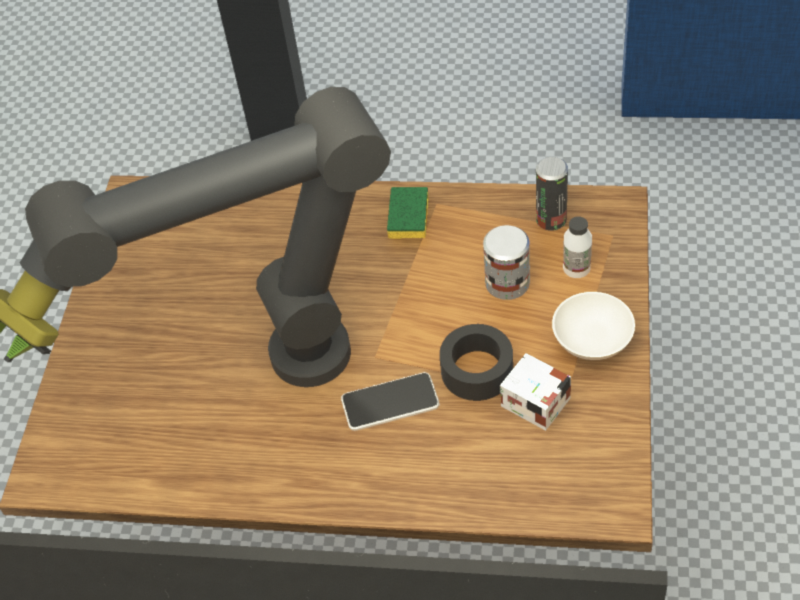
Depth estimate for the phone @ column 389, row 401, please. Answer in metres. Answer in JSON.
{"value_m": 2.01}
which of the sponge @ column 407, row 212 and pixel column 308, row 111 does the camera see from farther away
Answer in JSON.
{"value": "sponge @ column 407, row 212"}
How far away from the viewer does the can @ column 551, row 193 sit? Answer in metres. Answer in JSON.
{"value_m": 2.13}
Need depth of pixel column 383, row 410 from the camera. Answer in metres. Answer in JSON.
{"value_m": 2.00}
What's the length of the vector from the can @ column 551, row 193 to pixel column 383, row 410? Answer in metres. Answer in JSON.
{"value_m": 0.46}
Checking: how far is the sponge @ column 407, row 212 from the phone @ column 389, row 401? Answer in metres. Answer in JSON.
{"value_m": 0.38}
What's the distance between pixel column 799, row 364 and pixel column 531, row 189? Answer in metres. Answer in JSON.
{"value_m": 0.97}
